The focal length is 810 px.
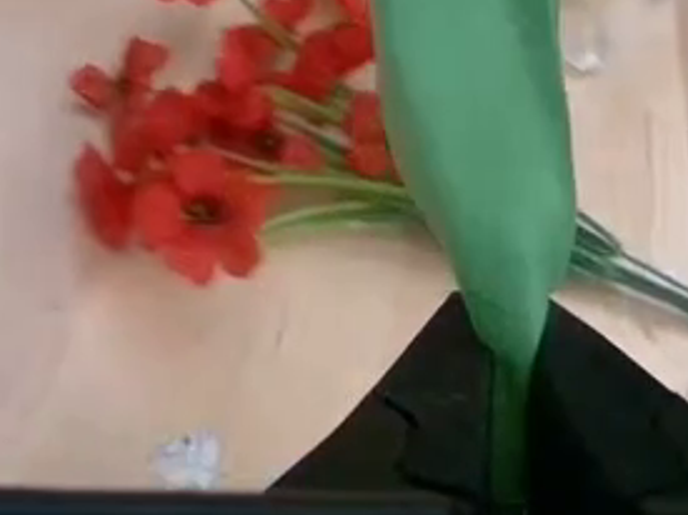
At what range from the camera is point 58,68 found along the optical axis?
274 millimetres

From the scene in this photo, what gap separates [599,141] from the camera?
14.48 inches

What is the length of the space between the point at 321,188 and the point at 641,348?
14.7 centimetres

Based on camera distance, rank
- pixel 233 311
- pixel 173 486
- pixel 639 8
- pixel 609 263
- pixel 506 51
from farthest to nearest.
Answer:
pixel 639 8, pixel 609 263, pixel 233 311, pixel 173 486, pixel 506 51

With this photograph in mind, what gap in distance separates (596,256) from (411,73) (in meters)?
0.241

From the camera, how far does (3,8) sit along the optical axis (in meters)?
0.276

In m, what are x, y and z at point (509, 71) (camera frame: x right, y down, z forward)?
(0.019, -0.021, 0.090)

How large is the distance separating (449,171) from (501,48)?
15 millimetres

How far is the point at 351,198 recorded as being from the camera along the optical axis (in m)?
0.277

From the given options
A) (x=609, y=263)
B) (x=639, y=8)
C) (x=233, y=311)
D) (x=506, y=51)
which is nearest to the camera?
(x=506, y=51)

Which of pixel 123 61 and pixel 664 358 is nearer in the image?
pixel 123 61

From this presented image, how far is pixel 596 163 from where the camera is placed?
36.0 cm

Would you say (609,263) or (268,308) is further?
(609,263)

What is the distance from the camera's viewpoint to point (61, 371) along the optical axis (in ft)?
0.760

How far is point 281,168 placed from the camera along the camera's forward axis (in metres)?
0.257

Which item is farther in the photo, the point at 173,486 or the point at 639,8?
the point at 639,8

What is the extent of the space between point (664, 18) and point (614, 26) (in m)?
0.048

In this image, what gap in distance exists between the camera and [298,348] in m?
0.262

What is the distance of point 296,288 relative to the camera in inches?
10.69

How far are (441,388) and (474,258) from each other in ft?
0.065

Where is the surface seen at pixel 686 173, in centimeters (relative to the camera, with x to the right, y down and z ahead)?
(16.8, -4.1, 38.4)

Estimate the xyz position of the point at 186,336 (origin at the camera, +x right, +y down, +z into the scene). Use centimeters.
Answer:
(-4.7, 2.3, 25.0)

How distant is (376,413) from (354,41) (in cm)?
21.0
